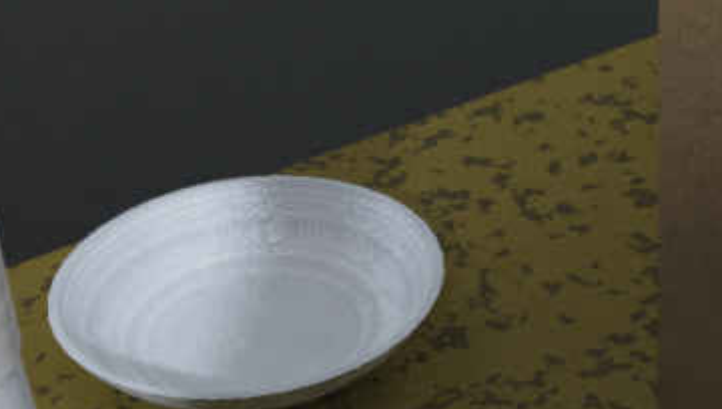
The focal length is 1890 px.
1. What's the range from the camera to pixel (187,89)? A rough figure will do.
It's about 258cm away.
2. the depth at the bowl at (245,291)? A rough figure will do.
64cm, roughly.
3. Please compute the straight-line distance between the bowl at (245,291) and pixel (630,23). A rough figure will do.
Approximately 207cm.
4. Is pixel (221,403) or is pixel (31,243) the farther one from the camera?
Pixel (31,243), it's more distant.
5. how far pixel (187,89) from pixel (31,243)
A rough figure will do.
Looks like 40cm.
